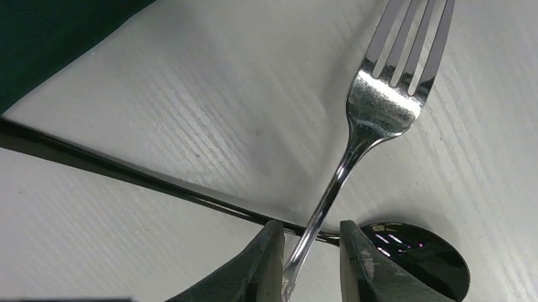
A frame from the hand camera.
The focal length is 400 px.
Query: Would a gripper entering from the left border of the photo reach the green cloth at x=17, y=14 sooner than one entering from the right border?
a: no
b: yes
Result: b: yes
Query: Which vertical rule-of-thirds line is the thin metal utensil at x=383, y=107 nearer to: left or right?
a: right
b: left
Result: a: right
